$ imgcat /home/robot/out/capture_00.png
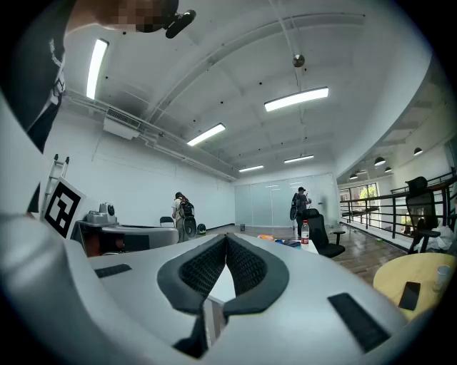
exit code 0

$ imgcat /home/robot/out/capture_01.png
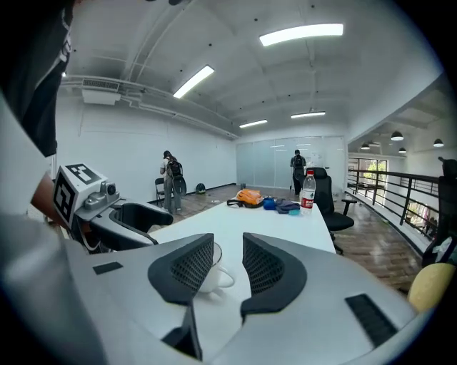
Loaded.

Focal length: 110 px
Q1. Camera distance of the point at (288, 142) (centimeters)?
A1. Roughly 460cm.

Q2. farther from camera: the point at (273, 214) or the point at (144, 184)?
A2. the point at (144, 184)

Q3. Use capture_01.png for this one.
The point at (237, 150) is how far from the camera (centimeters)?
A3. Roughly 635cm from the viewpoint.

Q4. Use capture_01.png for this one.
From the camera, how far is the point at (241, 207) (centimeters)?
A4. I'd say 67cm.

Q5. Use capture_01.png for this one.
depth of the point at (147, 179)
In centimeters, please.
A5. It's about 292cm away.

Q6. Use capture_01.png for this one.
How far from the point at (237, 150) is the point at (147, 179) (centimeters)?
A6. The distance is about 496cm.

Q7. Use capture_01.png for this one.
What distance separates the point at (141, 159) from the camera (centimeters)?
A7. 276cm from the camera.

